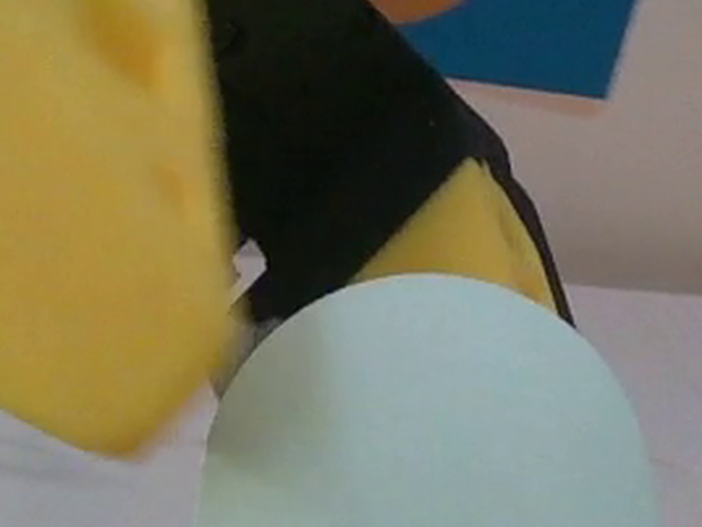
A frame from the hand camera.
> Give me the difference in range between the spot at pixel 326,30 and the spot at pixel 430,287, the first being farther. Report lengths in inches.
2.5
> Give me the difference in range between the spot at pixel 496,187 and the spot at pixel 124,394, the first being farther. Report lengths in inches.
2.9
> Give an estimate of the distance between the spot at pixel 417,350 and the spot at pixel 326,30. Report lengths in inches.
3.1
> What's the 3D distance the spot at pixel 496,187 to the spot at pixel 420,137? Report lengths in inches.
0.6
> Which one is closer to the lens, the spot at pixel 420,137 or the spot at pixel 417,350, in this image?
spot at pixel 417,350
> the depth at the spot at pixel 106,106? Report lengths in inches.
3.2
